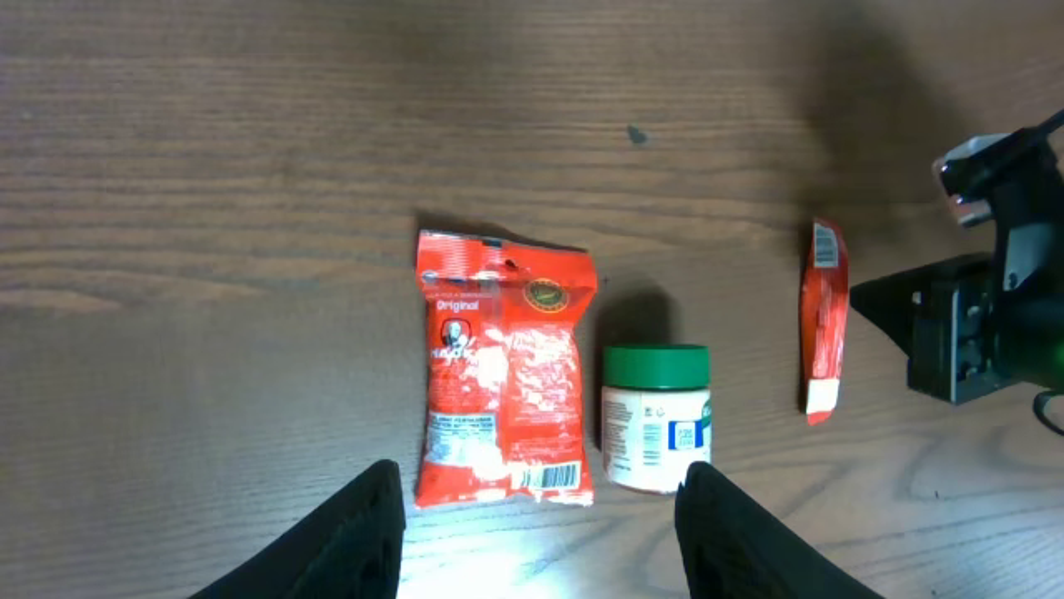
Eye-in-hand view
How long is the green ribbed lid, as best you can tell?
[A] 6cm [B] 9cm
[A]
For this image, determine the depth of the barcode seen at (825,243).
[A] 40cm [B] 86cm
[A]
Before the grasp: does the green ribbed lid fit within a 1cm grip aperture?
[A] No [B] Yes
[A]
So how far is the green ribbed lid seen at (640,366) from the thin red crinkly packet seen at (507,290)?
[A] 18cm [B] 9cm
[B]
